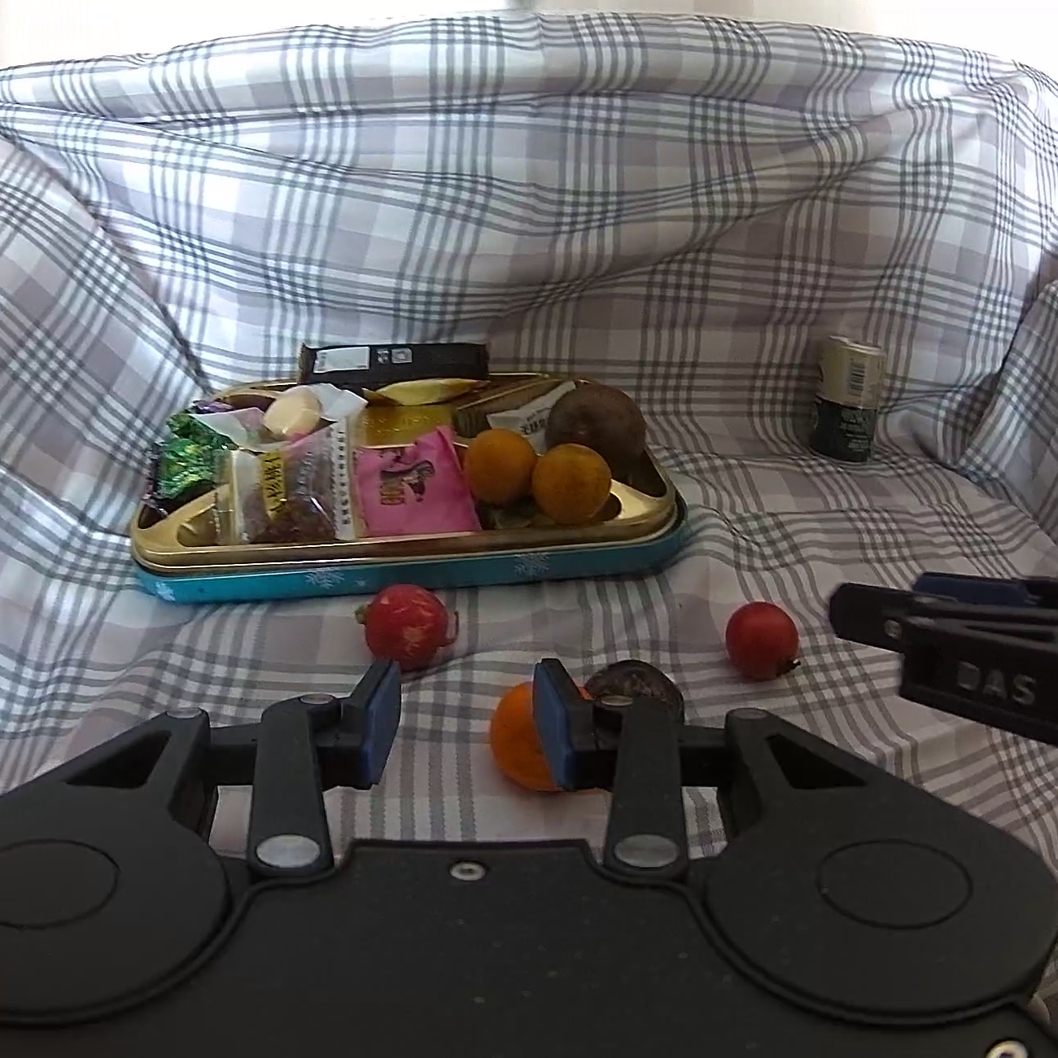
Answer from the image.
Q: If the photo were rotated 180 degrees, would the red fruit at 759,633 be to the right or left of the orange at 570,479?
A: Left.
Q: After rotating the frame by 180°, which direction from the red fruit at 759,633, left or right, would you look to find the orange at 570,479?
A: Right.
